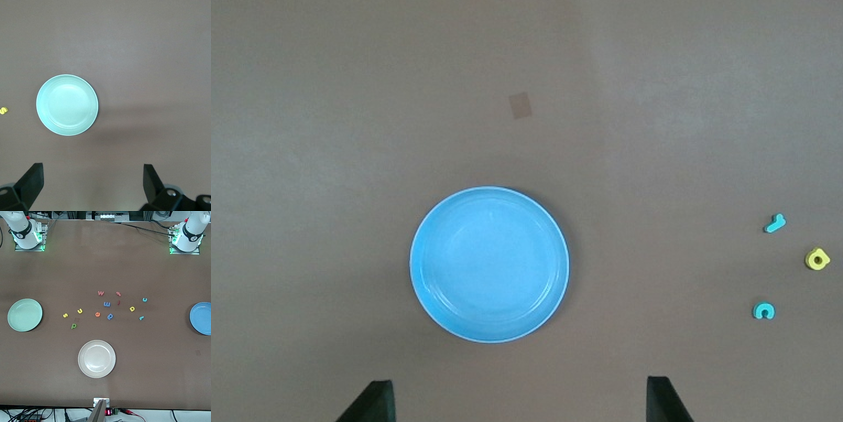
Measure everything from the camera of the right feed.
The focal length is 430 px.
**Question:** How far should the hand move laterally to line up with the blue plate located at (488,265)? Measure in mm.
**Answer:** 69mm left

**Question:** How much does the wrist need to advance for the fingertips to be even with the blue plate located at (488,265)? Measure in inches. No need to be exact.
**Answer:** 15in

